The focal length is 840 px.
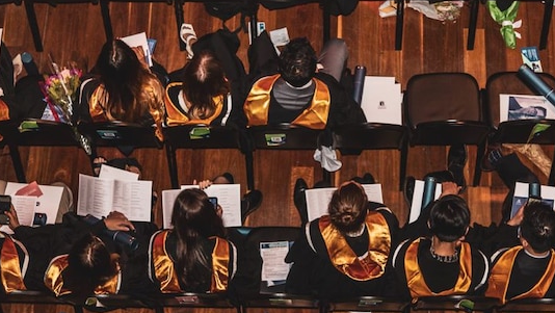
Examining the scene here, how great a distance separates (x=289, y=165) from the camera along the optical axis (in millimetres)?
6124

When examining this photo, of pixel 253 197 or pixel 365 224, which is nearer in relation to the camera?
pixel 365 224

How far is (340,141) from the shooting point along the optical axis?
5478 mm

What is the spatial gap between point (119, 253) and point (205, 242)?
0.69 metres

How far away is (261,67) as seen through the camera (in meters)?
5.78

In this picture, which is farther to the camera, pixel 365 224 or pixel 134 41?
pixel 134 41

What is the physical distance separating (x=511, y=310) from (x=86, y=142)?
297 centimetres

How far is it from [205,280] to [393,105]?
73.7 inches

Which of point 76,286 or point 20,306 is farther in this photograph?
point 20,306

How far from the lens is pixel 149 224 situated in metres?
5.60

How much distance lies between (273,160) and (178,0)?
4.39 feet

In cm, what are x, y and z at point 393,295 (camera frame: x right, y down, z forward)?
(69, 82, 495)

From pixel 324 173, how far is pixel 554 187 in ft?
5.25

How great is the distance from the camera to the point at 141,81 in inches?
214

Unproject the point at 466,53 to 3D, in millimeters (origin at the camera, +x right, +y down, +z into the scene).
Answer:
(1439, -786, 6357)

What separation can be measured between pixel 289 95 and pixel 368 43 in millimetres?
1321

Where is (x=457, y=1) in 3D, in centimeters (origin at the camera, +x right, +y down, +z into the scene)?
(134, -115, 620)

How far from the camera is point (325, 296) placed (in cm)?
506

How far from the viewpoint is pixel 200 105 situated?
5.29 metres

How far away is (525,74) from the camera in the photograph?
5.73m

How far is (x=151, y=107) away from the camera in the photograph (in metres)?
5.51
